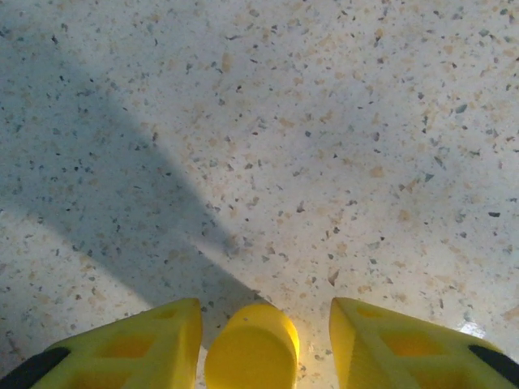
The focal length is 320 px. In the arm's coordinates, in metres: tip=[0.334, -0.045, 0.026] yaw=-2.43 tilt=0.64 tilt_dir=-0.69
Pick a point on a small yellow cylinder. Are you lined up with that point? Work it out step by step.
Small yellow cylinder: at (253, 352)
Where the gripper would land if lowered straight down: (265, 315)
Error right in the image ≈ -0.002 m
Error up in the image ≈ -0.008 m
Image right, in the arm's axes = (cos(yaw), sin(yaw)) = (cos(-2.43), sin(-2.43)) = (-0.757, -0.653)
Image up, in the arm's axes = (-sin(yaw), cos(yaw)) = (0.653, -0.757)
Move = error right × image right + error up × image up = -0.002 × (-0.757, -0.653) + (-0.008) × (0.653, -0.757) = (-0.004, 0.007) m
New position = tip + move = (0.334, -0.045) + (-0.004, 0.007) = (0.330, -0.038) m
Distance to move = √((-0.004)² + 0.007²) = 0.008 m
Lined up (within 0.02 m)? 0.008 < 0.02, so yes
